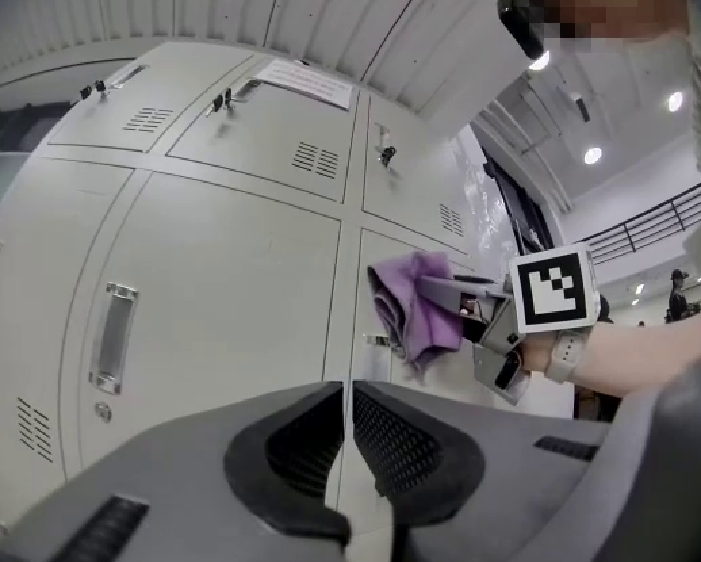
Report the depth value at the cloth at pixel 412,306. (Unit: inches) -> approximately 9.8 inches
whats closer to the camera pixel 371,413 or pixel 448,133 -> pixel 371,413
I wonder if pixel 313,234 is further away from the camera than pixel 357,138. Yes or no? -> no
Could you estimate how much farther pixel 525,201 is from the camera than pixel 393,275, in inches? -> approximately 123.0 inches
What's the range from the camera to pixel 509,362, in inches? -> approximately 6.7 inches
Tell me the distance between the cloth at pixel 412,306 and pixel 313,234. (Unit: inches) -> approximately 6.0 inches
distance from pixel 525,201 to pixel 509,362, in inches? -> approximately 200.8 inches
